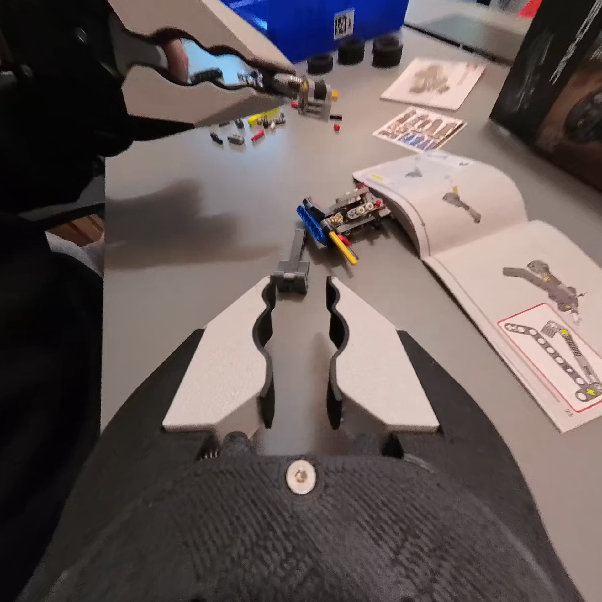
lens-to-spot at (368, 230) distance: 23.2 cm
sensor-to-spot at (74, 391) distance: 18.2 cm
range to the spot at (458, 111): 32.1 cm
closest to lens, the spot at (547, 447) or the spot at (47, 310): The spot at (547, 447)
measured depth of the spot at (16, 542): 13.8 cm
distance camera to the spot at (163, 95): 15.1 cm
